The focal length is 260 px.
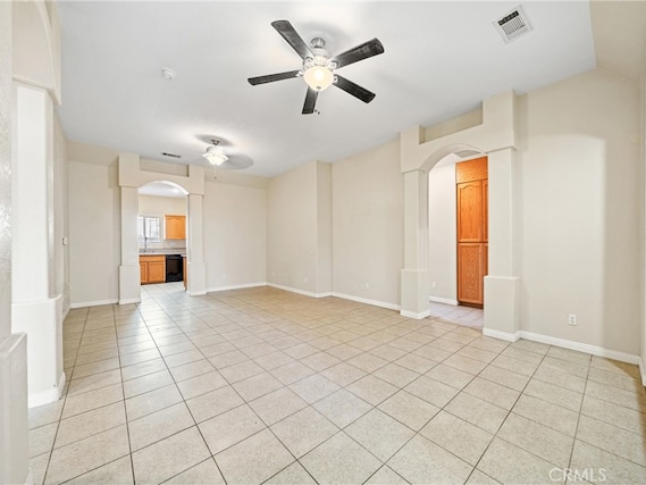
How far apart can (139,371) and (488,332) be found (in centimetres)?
399

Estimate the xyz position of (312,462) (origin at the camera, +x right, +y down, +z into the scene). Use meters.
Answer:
(-0.05, 1.25, 1.50)

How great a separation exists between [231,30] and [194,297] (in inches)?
213

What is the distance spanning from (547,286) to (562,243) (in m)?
0.53

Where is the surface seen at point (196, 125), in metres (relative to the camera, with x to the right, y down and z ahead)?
(-1.93, -1.81, 4.19)

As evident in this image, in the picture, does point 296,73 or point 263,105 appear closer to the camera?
point 296,73

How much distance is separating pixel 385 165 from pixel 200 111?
3.13 m

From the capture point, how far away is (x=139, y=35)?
7.83ft

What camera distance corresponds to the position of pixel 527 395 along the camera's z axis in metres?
2.03

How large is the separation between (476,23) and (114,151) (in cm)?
634

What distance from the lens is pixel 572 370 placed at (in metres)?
2.37

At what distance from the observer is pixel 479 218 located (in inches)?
191

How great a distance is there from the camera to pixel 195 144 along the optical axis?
5030 millimetres

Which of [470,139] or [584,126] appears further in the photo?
[470,139]

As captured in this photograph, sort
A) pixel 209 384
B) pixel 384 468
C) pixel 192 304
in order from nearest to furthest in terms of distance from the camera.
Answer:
1. pixel 384 468
2. pixel 209 384
3. pixel 192 304

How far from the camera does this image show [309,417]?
189 cm

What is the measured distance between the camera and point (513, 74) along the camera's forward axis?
2.78 m

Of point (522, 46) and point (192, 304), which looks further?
point (192, 304)

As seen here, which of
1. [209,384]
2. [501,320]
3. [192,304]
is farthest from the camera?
[192,304]

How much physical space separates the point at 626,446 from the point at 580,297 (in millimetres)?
1744

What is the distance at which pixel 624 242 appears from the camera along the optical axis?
2.51 metres

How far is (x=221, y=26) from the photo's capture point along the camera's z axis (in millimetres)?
2260

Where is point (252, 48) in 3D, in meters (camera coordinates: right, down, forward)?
(-0.64, -1.82, 2.50)
